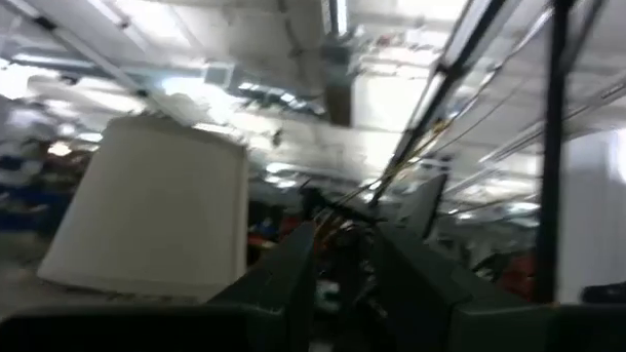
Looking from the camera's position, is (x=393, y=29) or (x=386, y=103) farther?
(x=386, y=103)

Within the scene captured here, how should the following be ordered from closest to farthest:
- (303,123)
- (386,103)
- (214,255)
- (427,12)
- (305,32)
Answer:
1. (214,255)
2. (427,12)
3. (305,32)
4. (386,103)
5. (303,123)

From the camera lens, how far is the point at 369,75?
343.7cm

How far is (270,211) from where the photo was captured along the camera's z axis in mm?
4993

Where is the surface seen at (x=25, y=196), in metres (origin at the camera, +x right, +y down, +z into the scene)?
(-3.999, 0.285, 4.614)

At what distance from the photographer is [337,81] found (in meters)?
3.652

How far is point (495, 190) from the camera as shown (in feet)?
16.456

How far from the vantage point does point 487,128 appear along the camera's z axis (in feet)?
12.959

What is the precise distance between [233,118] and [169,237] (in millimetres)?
4484

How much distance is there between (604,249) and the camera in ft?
10.656

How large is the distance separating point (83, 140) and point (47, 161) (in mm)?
547

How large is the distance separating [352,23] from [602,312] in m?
3.143

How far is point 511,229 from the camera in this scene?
4812mm

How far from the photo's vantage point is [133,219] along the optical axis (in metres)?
0.375

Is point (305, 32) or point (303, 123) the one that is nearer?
point (305, 32)

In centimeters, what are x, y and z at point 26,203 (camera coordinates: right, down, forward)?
(-397.3, 38.4, 460.0)

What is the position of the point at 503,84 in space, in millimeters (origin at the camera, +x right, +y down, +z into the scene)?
(1822, -875, 3140)

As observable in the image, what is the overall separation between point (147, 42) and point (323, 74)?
1929mm

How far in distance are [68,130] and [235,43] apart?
335.7 centimetres

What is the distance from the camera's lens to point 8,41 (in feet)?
12.016

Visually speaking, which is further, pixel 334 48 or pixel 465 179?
pixel 465 179

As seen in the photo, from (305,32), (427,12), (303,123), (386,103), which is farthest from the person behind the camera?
(303,123)

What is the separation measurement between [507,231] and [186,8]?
500.0 centimetres
